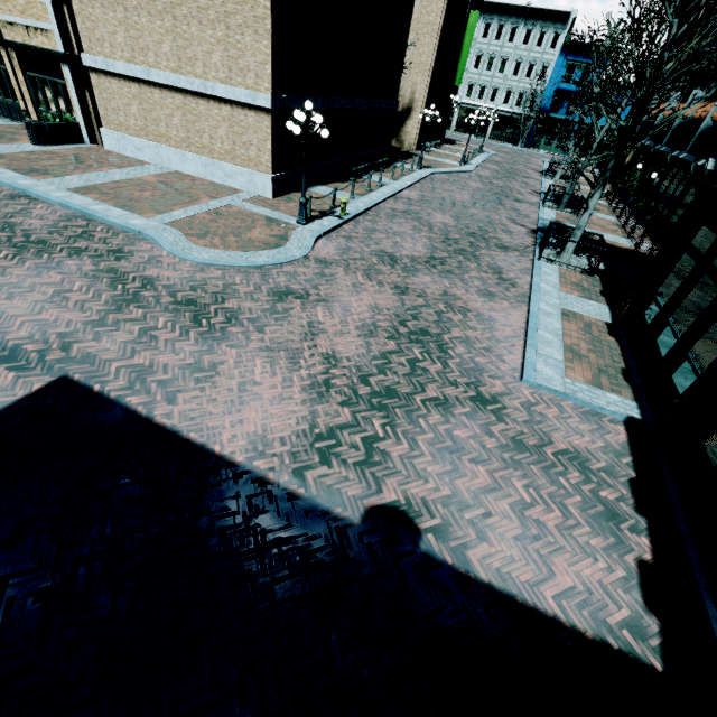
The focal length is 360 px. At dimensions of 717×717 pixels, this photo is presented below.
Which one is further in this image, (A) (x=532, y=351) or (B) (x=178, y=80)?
(B) (x=178, y=80)

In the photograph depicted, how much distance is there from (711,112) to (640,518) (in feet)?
74.6

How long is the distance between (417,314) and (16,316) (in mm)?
8713

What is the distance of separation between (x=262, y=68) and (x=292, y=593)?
1553 centimetres

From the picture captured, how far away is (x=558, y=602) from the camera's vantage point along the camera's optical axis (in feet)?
14.7

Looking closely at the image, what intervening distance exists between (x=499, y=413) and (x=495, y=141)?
54168 millimetres

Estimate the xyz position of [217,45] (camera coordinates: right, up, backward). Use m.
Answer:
(-4.98, 11.09, -12.70)

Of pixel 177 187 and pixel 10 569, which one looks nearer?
pixel 10 569

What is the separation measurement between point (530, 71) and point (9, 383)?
5969cm

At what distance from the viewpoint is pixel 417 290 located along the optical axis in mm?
10617

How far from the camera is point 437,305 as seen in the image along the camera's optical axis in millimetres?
10102

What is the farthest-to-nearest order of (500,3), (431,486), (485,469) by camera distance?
1. (500,3)
2. (485,469)
3. (431,486)

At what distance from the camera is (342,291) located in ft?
32.4

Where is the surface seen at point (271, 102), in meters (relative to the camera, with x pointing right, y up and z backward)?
(-3.12, 9.21, -12.90)

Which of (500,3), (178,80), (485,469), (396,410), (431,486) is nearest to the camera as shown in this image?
(431,486)

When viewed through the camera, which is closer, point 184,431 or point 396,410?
point 184,431

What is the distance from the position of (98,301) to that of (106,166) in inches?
434

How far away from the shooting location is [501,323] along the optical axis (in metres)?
9.84

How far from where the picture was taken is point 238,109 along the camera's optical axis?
13.6 metres

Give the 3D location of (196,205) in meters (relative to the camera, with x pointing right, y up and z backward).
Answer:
(-5.86, 5.54, -12.98)

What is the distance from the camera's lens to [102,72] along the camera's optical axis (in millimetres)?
15109

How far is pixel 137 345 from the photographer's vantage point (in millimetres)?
6984

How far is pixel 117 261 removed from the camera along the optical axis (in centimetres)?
935
